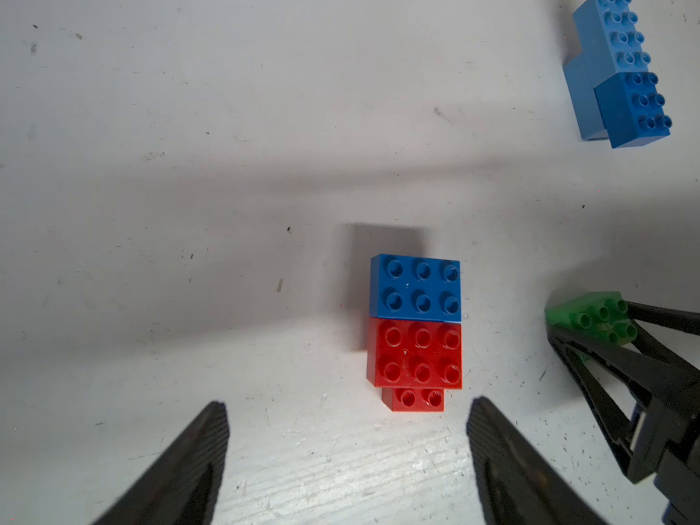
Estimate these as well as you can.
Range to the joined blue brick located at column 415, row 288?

17.7 cm.

